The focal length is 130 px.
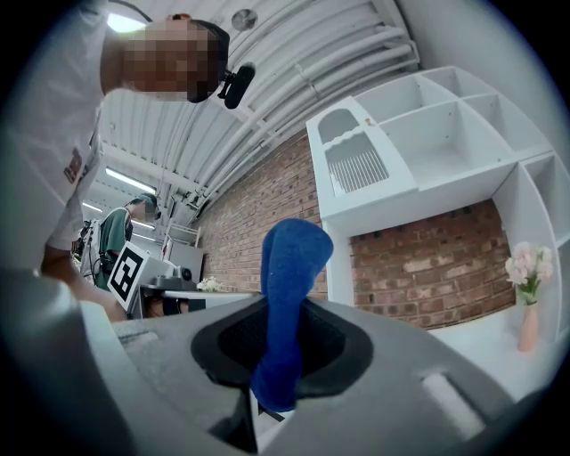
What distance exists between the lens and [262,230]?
3.851ft

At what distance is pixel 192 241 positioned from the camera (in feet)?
8.615

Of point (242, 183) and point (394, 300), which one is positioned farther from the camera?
point (242, 183)

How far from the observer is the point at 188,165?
2063 mm

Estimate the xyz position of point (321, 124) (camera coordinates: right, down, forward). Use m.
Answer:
(0.182, -0.539, 0.586)

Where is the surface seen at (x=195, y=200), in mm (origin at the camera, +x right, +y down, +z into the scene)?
(-1878, -558, 2456)

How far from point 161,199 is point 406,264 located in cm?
455.4

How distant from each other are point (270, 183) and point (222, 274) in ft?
3.830

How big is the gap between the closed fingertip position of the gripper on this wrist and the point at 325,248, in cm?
5.4

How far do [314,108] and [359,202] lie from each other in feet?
4.287

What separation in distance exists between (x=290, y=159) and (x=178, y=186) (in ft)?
8.282

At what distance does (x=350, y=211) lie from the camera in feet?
1.249

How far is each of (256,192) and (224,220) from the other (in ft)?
2.427

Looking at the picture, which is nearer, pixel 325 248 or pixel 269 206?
pixel 325 248

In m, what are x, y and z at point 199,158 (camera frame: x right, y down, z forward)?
(-1.499, -1.214, 1.954)

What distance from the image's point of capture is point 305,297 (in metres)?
0.099

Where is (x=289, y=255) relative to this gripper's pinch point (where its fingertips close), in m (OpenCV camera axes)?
(0.009, -0.030, 0.002)

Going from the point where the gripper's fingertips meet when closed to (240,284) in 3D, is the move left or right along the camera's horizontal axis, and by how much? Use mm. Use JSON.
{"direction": "left", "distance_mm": 420}

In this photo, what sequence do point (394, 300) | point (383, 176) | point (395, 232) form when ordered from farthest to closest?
point (395, 232), point (394, 300), point (383, 176)

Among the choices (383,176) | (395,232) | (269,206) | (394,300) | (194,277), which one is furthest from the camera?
(194,277)

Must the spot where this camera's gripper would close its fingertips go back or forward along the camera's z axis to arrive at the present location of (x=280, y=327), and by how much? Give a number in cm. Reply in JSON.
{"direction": "back", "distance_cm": 1.8}

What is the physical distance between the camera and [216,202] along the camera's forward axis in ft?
7.909

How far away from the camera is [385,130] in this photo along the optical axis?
15.16 inches

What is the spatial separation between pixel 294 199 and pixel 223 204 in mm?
1577

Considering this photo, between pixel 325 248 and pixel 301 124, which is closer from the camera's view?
pixel 325 248

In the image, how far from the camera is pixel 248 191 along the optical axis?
159.6cm

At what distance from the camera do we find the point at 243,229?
1402 millimetres
